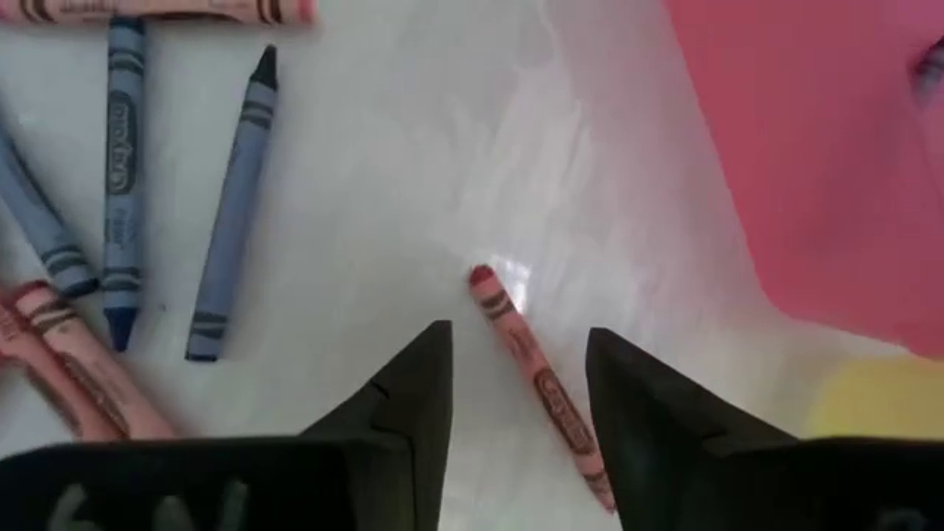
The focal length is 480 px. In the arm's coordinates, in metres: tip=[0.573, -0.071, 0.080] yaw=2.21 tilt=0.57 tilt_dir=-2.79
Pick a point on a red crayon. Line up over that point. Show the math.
Red crayon: at (494, 301)
Going straight down, the gripper lands at: (487, 350)
Error right in the image ≈ 0.002 m
Error up in the image ≈ 0.014 m
Image right, in the arm's axes = (cos(yaw), sin(yaw)) = (cos(2.21), sin(2.21)) = (-0.597, 0.803)
Image up, in the arm's axes = (-sin(yaw), cos(yaw)) = (-0.803, -0.597)
Move = error right * image right + error up * image up = 0.002 * (-0.597, 0.803) + 0.014 * (-0.803, -0.597) = (-0.012, -0.007) m
New position = tip + move = (0.573, -0.071) + (-0.012, -0.007) = (0.561, -0.078) m
Length of the move = sqrt((-0.012)^2 + (-0.007)^2) = 0.014 m
Lined up before moving (within 0.02 m)? 0.014 < 0.02, so yes
